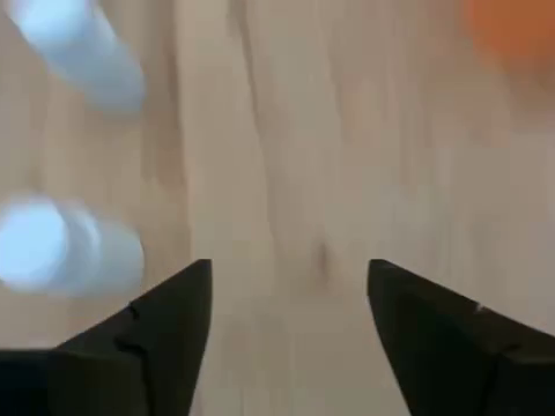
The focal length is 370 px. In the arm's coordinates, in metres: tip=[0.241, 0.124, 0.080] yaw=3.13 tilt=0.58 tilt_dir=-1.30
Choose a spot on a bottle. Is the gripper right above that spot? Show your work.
Bottle: pixel (64, 27)
Going straight down, the gripper lands at: (303, 277)
Gap right in the image ≈ -0.104 m
Gap up in the image ≈ 0.113 m
Image right, in the arm's axes = (cos(yaw), sin(yaw)) = (cos(3.13), sin(3.13)) = (-1.000, 0.012)
Image up, in the arm's axes = (-sin(yaw), cos(yaw)) = (-0.012, -1.000)
Move = gap right × image right + gap up × image up = -0.104 × (-1.000, 0.012) + 0.113 × (-0.012, -1.000) = (0.103, -0.114) m
Target = tip + move = (0.241, 0.124) + (0.103, -0.114) = (0.344, 0.010) m
Length of the move = √(0.103² + (-0.114)²) = 0.154 m
Lined up (within 0.02 m)? 0.154 ≥ 0.02, so no
